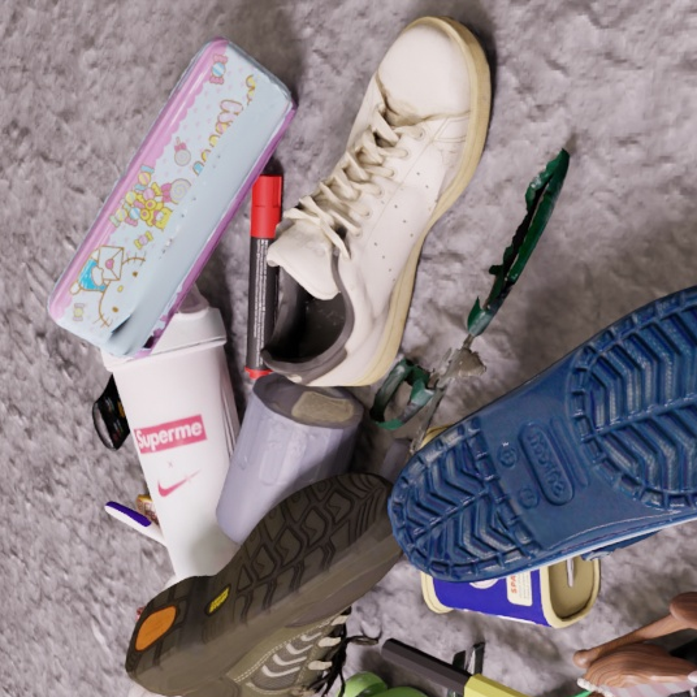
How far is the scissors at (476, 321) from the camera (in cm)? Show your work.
Opposite edges: (571, 156), (378, 428)
Physical span across the line of sight ≈ 19.6 cm
Span in the image = √((571 − 378)² + (428 − 156)²) = 334 px
Focal length ≈ 1190 px
Distance = focal length × physical span ÷ span in the image = 1190 × 19.6 ÷ 334 = 69.8 cm
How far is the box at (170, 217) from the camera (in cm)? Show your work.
Opposite edges: (258, 62), (89, 343)
Physical span across the line of sight ≈ 21.9 cm
Span in the image = √((258 − 89)² + (343 − 62)²) = 328 px
Distance = focal length × physical span ÷ span in the image = 1190 × 21.9 ÷ 328 = 79.5 cm
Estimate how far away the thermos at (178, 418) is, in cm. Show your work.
Opposite edges: (195, 289), (195, 576)
Physical span across the line of sight ≈ 21.7 cm
Span in the image = 576 − 289 = 287 px
Distance = focal length × physical span ÷ span in the image = 1190 × 21.7 ÷ 287 = 90.0 cm
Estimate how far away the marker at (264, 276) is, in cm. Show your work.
Opposite edges: (268, 171), (258, 378)
Physical span across the line of sight ≈ 14.9 cm
Span in the image = √((268 − 258)² + (378 − 171)²) = 207 px
Distance = focal length × physical span ÷ span in the image = 1190 × 14.9 ÷ 207 = 85.7 cm
